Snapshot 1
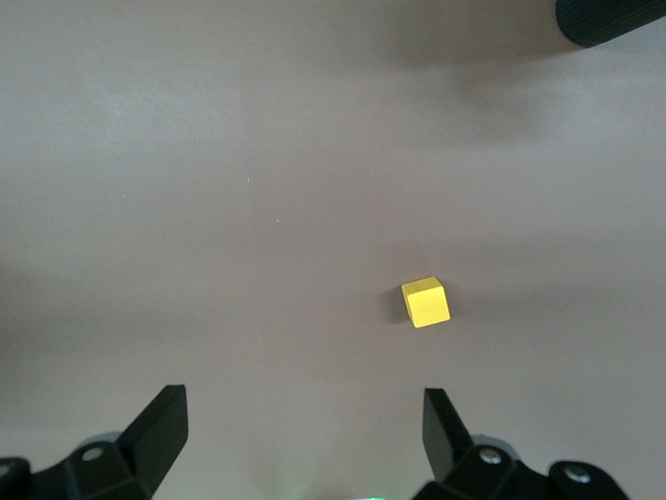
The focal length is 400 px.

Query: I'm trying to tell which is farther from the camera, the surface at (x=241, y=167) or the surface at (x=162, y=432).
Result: surface at (x=241, y=167)
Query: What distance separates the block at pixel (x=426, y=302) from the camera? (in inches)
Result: 21
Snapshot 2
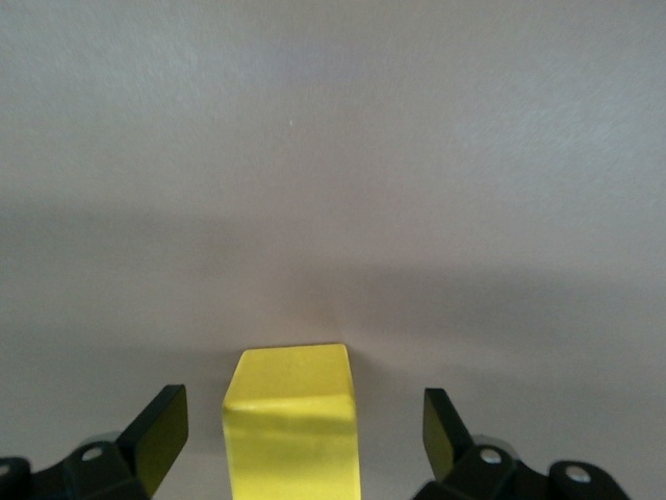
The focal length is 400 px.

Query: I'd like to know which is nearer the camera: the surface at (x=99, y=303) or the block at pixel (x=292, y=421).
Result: block at pixel (x=292, y=421)
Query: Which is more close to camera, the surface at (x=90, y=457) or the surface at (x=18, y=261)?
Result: surface at (x=90, y=457)
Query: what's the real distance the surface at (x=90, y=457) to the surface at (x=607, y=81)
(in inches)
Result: 9
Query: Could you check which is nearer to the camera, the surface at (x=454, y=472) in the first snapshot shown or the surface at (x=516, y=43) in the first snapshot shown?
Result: surface at (x=454, y=472) in the first snapshot shown
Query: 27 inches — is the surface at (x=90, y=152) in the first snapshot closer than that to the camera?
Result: Yes
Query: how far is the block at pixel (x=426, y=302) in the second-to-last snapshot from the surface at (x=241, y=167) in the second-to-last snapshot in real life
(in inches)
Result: 12
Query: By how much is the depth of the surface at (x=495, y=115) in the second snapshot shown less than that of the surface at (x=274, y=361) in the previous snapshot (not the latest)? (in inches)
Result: 17
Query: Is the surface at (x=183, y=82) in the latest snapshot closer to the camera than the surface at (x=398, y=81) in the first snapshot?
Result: Yes
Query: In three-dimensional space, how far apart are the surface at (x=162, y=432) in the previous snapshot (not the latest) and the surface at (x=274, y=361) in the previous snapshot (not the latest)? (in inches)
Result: 19
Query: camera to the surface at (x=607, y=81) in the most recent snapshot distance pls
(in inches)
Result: 7
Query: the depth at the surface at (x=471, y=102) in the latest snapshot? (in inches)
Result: 7
